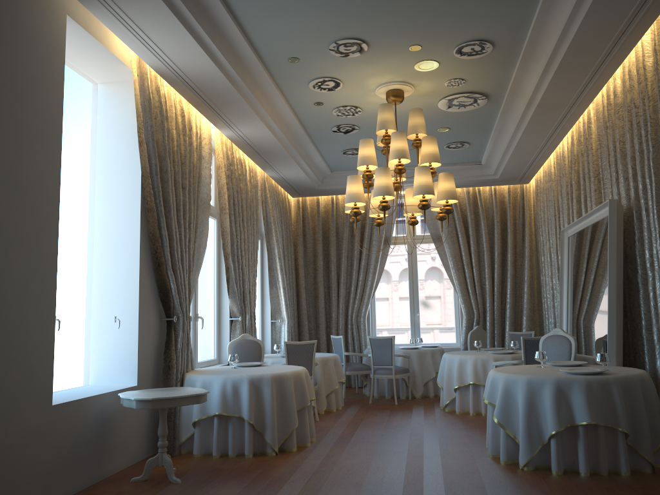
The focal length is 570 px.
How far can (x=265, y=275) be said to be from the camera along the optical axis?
36.8 ft

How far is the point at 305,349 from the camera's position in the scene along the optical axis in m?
8.02

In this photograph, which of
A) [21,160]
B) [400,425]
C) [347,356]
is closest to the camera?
[21,160]

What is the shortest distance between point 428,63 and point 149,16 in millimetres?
3184

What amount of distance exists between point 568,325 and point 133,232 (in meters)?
5.95

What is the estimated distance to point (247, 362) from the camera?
7.34m

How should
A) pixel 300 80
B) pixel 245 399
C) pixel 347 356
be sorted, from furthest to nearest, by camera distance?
pixel 347 356 > pixel 300 80 > pixel 245 399

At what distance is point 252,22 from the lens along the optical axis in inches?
223

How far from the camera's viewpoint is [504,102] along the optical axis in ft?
25.5

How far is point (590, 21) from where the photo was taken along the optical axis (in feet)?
17.3

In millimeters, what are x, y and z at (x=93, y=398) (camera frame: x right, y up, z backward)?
(-2103, -1346, -5089)

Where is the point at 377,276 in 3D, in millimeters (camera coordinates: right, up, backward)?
(1005, -609, -12131)

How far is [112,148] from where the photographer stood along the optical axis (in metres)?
6.24

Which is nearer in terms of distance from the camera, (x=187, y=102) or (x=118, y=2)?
(x=118, y=2)

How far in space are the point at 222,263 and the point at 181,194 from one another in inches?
91.7

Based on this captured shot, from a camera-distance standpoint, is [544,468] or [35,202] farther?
[544,468]

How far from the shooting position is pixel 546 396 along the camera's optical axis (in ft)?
16.8

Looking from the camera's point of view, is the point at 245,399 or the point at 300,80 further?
the point at 300,80

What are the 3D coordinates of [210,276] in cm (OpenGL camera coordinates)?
(-185, -45, -886)

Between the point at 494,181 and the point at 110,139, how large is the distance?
7683 mm

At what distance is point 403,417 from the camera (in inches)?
316

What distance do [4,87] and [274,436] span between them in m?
4.04

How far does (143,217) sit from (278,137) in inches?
116
